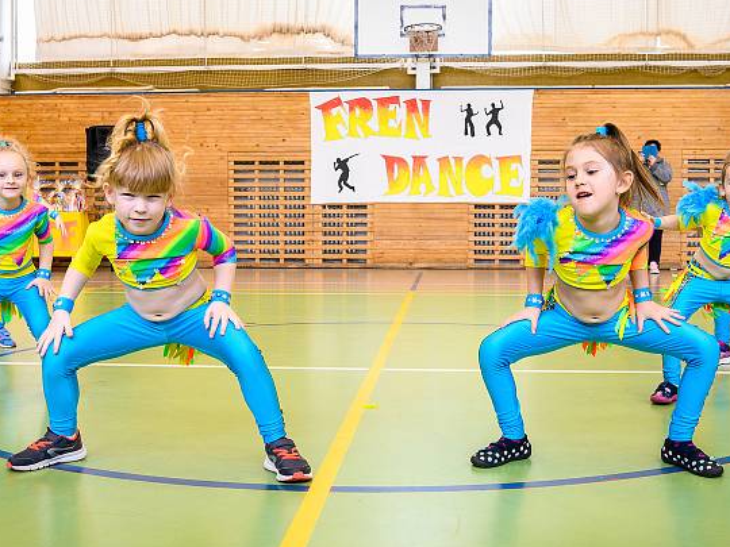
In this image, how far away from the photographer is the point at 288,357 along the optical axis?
619 cm

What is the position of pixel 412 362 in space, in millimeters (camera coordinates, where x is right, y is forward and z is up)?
(342, 5970, -632)

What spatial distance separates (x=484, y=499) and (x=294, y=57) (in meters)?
12.9

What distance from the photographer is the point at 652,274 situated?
11.8 m

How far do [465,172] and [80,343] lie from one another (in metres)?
11.5

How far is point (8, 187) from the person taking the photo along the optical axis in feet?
15.7

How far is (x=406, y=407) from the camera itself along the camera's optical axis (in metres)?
4.63

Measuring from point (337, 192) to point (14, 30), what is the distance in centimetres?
689

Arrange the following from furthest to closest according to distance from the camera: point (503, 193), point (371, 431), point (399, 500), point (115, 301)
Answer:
point (503, 193)
point (115, 301)
point (371, 431)
point (399, 500)

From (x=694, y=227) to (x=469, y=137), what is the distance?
32.6 ft

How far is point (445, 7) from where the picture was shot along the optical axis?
44.3ft

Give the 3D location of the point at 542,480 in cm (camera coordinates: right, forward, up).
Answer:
(71, 336, -83)

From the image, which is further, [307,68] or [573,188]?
[307,68]

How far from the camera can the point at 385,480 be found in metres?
3.38

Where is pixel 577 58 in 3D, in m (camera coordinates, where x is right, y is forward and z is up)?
(3.75, 14.62, 3.79)

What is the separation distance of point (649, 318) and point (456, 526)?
4.13ft

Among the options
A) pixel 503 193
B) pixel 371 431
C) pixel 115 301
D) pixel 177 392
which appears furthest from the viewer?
pixel 503 193

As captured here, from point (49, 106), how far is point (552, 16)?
903 cm

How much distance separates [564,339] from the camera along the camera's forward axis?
3.54 metres

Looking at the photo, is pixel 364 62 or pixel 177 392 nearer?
pixel 177 392

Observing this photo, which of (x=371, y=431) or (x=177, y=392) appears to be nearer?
(x=371, y=431)

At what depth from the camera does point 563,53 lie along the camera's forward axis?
14.6 metres

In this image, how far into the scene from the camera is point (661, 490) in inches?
126
